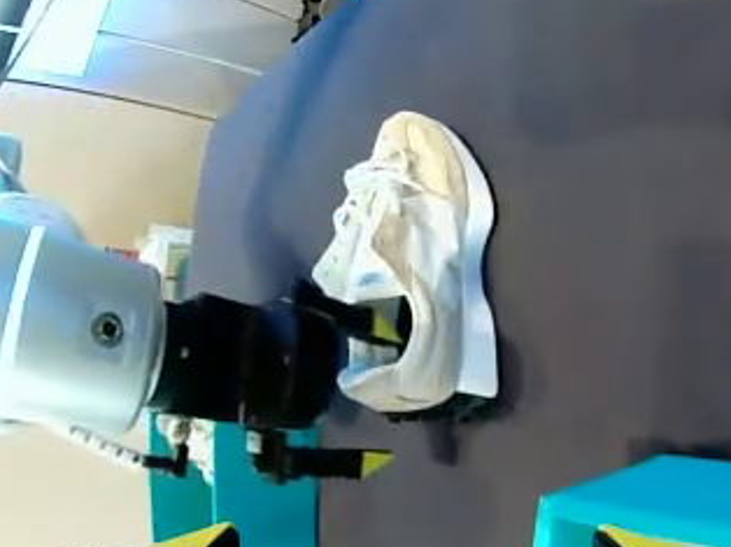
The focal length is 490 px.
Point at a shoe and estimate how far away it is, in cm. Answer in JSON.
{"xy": [420, 259], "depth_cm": 36.3}
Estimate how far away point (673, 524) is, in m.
0.158
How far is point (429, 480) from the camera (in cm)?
44.9
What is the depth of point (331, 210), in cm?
61.0
